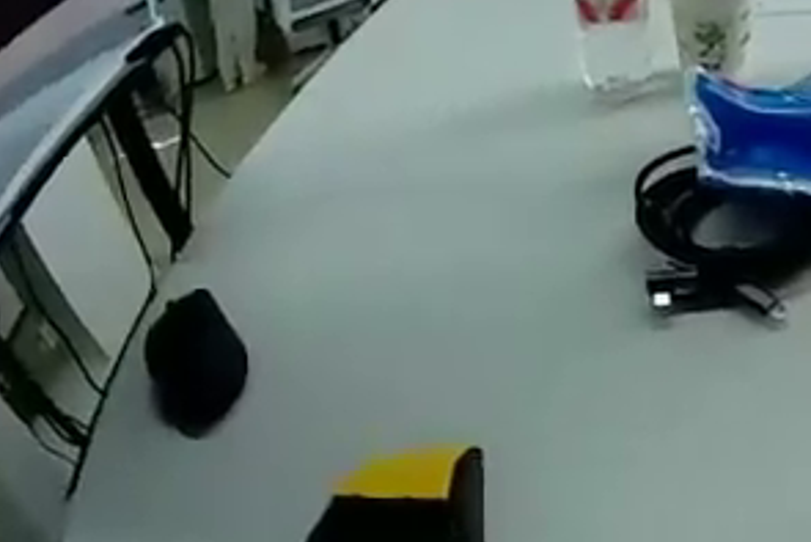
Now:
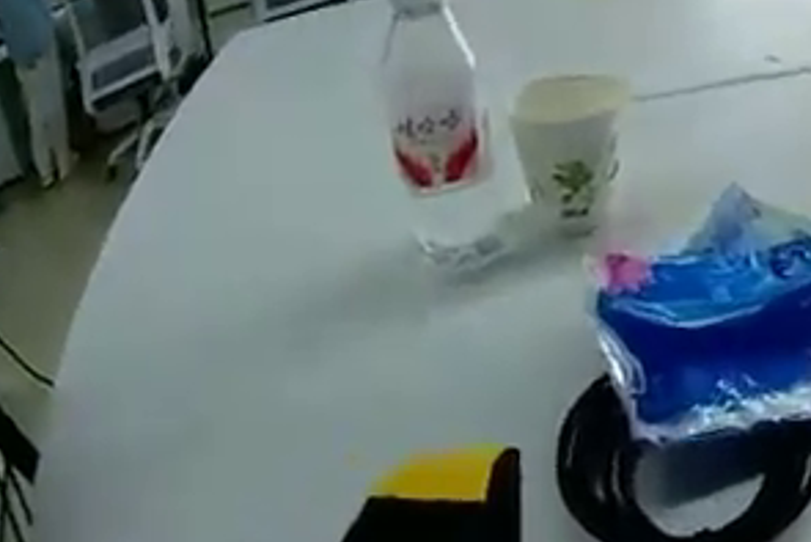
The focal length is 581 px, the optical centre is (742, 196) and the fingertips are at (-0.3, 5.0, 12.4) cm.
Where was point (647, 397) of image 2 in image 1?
[718, 155]
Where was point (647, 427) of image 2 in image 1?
[710, 170]
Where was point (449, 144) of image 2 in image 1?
out of view
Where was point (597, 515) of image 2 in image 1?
[654, 224]
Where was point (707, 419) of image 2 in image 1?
[759, 179]
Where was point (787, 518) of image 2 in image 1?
[801, 262]
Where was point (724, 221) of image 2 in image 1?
out of view
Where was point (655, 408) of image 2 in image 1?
[721, 162]
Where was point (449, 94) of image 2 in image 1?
out of view
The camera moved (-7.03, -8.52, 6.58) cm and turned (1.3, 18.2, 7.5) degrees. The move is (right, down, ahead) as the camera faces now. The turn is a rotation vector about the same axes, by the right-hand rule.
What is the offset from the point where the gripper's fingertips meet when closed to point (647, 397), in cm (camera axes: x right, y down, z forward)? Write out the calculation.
In image 1: (718, 155)
Lens distortion: small
Without the rotation = (718, 155) rotated by (-1.3, -18.2, -7.5) degrees = (520, 182)
Shift in y = 182 - 397 = -215 px
Pixels from centre = 182 - 196 = -14 px
Depth = (focal length × move down - pixels from centre × move ahead) / shift = (581 × (-8.52) - (-14) × 6.58) / (-215) = (-4950.12 - (-92.12)) / (-215) = -4858 / (-215) = 22.6 cm
Right of the camera ≈ -3.9 cm
Down from the camera ≈ 8.2 cm
Offset = (right, down, depth) - fingertips = (-3.9, 8.2, 22.6) - (-0.3, 5.0, 12.4) = (-3.6, 3.2, 10.2) cm
Between the fingers? no
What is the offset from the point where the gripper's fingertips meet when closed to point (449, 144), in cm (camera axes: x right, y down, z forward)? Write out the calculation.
In image 1: out of view, so can't triangulate
Depth ≈ 26.2 cm
Right of the camera ≈ -14.6 cm
Down from the camera ≈ -2.6 cm
Offset = (right, down, depth) - fingertips = (-14.6, -2.6, 26.2) - (-0.3, 5.0, 12.4) = (-14.3, -7.6, 13.8) cm
Between the fingers? no
